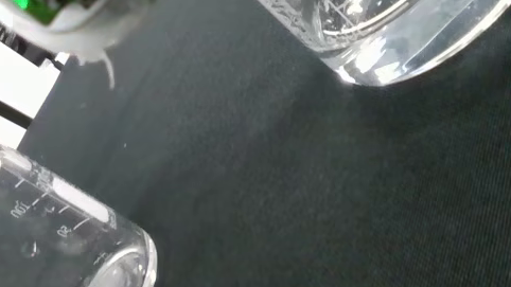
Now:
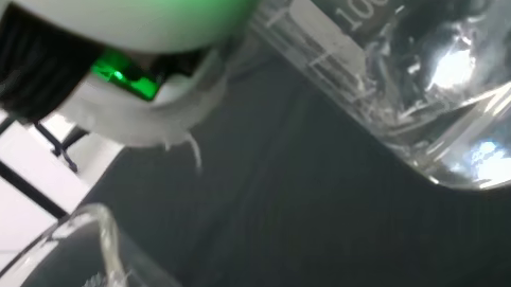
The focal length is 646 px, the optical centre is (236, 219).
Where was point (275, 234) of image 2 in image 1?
[173, 91]
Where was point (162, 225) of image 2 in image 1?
[92, 112]
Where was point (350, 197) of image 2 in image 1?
[236, 32]
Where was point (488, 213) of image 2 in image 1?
hidden
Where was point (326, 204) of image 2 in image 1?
[216, 47]
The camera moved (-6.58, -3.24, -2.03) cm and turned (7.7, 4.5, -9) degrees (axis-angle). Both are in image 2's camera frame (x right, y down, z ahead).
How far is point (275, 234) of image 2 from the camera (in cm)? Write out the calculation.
Same point in image 1: (173, 91)
Lens distortion: small
With the camera's turn undone = (173, 91) rotated by (-7.7, -4.5, 9) degrees = (137, 166)
Parallax in x = 137 − 275 = -138 px
Pixels from centre = 137 − 236 = -99 px
Depth = (focal length × move right − pixels from centre × move ahead) / parallax = (646 × (-6.58) − (-99) × (-2.03)) / (-138) = (-4250.68 − 200.97) / (-138) = -4451.65 / (-138) = 32.3 cm
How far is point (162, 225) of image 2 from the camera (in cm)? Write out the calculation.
Same point in image 1: (92, 112)
Lens distortion: small
With the camera's turn undone = (92, 112) rotated by (-7.7, -4.5, 9) degrees = (52, 173)
Parallax in x = 52 − 162 = -110 px
Pixels from centre = 52 − 236 = -184 px
Depth = (focal length × move right − pixels from centre × move ahead) / parallax = (646 × (-6.58) − (-184) × (-2.03)) / (-110) = (-4250.68 − 373.52) / (-110) = -4624.2 / (-110) = 42.0 cm
